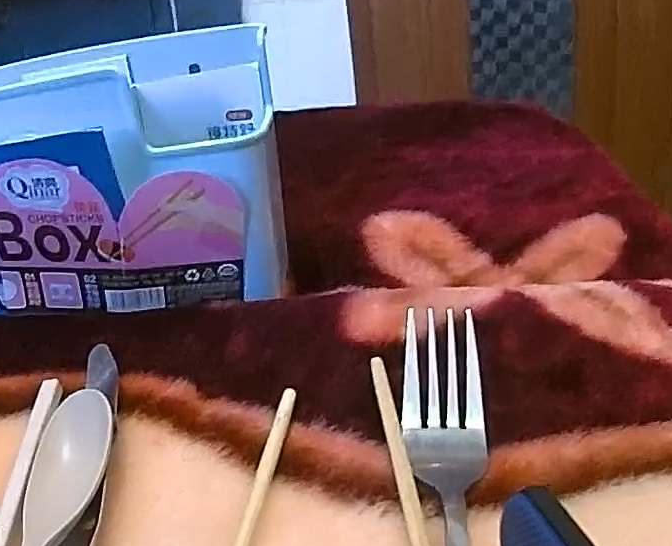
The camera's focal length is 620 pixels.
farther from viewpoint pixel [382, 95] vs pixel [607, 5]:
pixel [382, 95]
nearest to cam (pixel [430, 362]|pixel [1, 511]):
pixel [1, 511]
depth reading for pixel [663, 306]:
23.4 cm
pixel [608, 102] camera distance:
132.2 cm
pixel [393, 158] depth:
40.9 cm
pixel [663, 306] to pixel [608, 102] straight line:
127.6 cm
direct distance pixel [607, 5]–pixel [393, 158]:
113.6 cm
